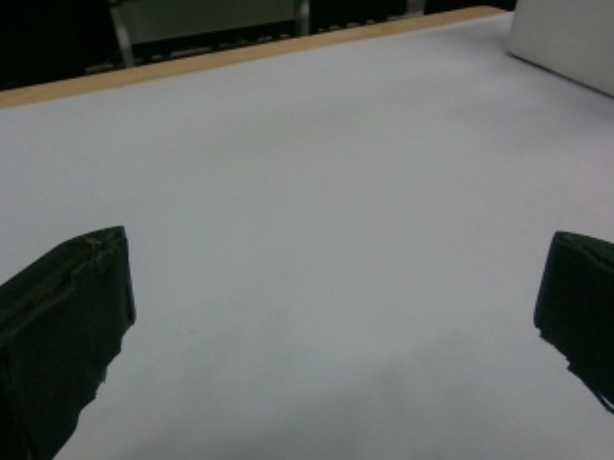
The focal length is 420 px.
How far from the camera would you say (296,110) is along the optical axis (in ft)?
1.158

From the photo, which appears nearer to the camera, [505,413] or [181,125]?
[505,413]

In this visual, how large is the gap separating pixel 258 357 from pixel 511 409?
0.342ft

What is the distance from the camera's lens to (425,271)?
220mm

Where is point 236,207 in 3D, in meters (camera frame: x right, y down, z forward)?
(-0.043, -0.014, 0.255)

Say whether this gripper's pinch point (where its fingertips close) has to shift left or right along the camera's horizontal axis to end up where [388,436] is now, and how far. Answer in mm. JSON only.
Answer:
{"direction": "right", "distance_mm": 24}

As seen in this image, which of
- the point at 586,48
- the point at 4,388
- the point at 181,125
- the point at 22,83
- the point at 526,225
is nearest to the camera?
the point at 4,388

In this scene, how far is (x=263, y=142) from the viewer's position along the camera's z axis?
1.027 feet

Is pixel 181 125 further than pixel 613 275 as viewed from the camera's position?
Yes

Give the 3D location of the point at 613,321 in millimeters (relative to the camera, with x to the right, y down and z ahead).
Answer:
(54, 16, 75)

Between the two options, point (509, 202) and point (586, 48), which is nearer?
point (509, 202)

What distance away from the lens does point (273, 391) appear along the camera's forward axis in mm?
169

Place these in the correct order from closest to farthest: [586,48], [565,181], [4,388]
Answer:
1. [4,388]
2. [565,181]
3. [586,48]

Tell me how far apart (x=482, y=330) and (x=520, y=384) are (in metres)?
0.027

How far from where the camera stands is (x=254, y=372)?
0.174 meters

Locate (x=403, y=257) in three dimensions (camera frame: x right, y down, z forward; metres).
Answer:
(0.052, 0.015, 0.227)

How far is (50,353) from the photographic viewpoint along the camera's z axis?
2.44 inches

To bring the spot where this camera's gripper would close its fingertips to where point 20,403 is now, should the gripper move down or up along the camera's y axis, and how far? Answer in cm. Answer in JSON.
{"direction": "down", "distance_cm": 1.7}

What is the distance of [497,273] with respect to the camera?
0.721 feet

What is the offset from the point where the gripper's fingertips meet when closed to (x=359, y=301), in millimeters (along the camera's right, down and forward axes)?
(19, 27, 90)

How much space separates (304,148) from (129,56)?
1529 mm

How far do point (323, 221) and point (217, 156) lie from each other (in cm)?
10.1

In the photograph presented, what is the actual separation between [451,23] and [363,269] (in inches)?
18.28

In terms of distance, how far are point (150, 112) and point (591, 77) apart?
39.7 cm

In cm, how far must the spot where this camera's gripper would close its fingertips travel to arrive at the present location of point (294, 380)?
8.1

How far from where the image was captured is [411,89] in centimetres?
39.0

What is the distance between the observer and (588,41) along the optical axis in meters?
0.379
